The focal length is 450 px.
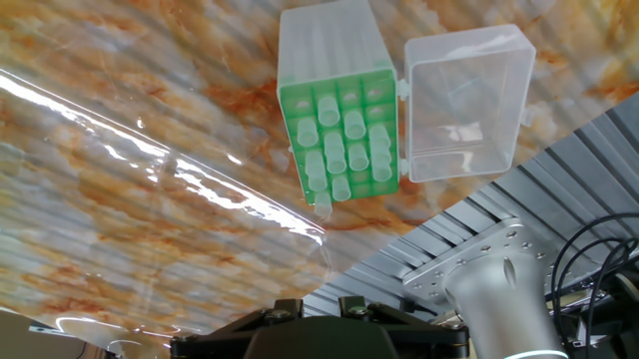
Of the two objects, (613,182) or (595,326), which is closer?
(613,182)

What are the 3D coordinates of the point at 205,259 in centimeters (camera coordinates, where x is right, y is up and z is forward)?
(-18.3, -11.4, 69.8)

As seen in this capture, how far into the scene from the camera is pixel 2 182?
1.799 ft

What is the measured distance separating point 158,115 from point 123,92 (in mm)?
41

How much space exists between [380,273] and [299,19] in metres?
0.499

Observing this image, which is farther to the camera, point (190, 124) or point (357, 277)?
point (357, 277)

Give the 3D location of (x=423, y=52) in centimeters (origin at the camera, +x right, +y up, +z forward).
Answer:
(7.4, 9.9, 33.4)

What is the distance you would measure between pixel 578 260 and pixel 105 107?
770mm

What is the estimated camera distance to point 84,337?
0.847m

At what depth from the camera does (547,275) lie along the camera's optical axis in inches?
30.69

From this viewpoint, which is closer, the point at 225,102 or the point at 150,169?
the point at 225,102

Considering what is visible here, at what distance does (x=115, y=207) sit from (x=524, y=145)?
1.748 feet

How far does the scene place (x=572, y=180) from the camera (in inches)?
24.65

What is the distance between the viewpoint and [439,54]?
1.075ft

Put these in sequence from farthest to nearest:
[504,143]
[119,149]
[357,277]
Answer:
[357,277] → [119,149] → [504,143]

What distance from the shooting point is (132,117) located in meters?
0.492

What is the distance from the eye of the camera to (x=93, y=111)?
0.483 metres

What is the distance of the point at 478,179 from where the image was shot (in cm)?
60.8

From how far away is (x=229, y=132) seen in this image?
1.696 ft

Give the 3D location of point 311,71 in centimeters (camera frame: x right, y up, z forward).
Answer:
(-0.9, 8.2, 32.4)

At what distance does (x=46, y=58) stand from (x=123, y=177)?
0.549 feet

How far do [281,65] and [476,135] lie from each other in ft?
0.611

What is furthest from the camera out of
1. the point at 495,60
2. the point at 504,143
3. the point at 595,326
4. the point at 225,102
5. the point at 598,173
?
the point at 595,326
